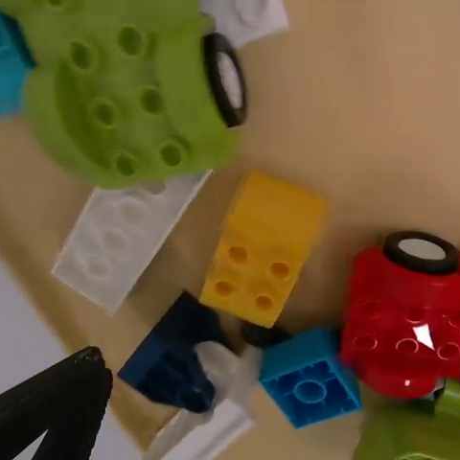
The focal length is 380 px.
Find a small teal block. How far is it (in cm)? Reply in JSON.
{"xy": [310, 379], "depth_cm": 14.9}
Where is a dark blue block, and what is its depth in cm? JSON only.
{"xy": [173, 356], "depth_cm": 14.8}
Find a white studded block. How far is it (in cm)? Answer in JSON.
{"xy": [126, 235], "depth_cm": 15.0}
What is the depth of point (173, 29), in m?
0.100
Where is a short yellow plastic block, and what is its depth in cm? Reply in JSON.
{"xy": [266, 241], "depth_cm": 13.5}
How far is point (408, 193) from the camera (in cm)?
14.4
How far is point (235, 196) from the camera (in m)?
0.151
